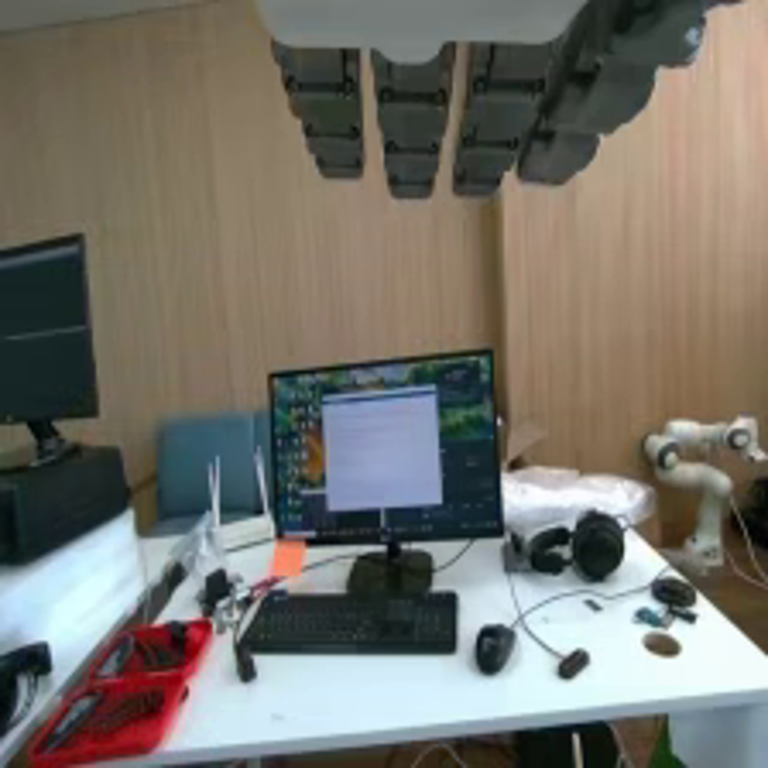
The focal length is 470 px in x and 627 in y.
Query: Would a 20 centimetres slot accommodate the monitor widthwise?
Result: no
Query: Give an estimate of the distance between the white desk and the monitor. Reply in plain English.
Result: The distance is about 43 centimetres.
